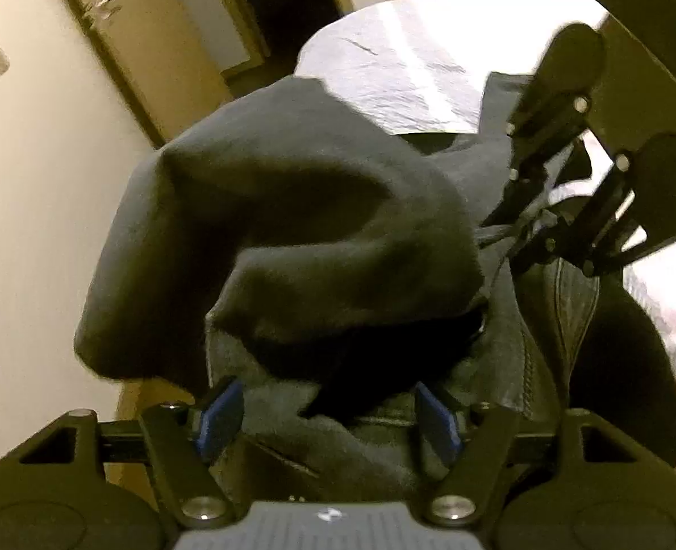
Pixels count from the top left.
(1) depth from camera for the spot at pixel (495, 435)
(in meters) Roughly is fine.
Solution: The depth of the spot at pixel (495, 435) is 0.08 meters.
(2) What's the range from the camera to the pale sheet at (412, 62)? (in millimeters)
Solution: The range from the camera to the pale sheet at (412, 62) is 649 millimeters.
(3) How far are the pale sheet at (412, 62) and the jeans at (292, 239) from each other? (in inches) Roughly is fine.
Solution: The straight-line distance between the pale sheet at (412, 62) and the jeans at (292, 239) is 25 inches.
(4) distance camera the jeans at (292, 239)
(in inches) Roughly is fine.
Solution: In camera coordinates, the jeans at (292, 239) has a depth of 6 inches.
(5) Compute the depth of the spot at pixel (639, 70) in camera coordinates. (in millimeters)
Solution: Along the camera's viewing axis, the spot at pixel (639, 70) is 158 millimeters out.
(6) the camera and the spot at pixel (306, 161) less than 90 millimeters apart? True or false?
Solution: False
